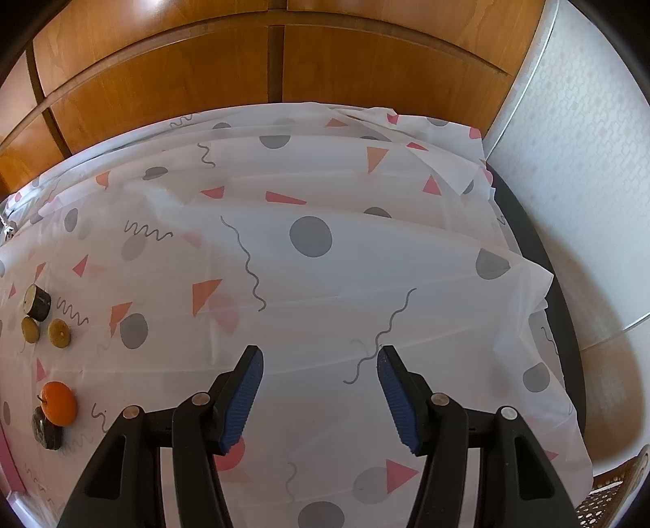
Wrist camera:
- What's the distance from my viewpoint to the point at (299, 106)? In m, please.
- 0.277 m.
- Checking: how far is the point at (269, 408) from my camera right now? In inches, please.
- 5.8 in.
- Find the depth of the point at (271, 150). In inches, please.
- 8.5 in.
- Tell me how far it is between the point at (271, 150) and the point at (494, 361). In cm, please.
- 28.3 cm.
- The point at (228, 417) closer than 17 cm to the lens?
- Yes.
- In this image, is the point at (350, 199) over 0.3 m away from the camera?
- No.
